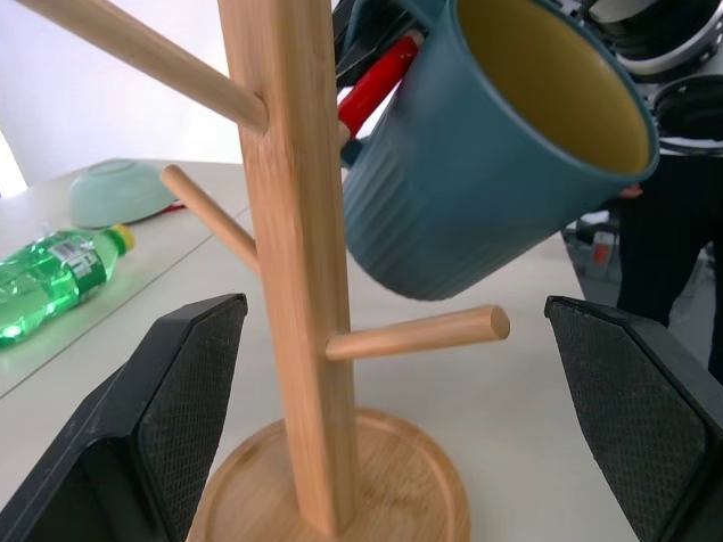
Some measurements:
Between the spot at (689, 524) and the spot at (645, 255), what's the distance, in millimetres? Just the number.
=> 1030
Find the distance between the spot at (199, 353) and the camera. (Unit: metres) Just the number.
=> 0.076
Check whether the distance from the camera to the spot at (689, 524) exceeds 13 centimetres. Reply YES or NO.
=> NO
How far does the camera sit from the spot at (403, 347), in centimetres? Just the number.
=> 13.1
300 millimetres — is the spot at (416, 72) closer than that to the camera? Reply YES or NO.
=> YES
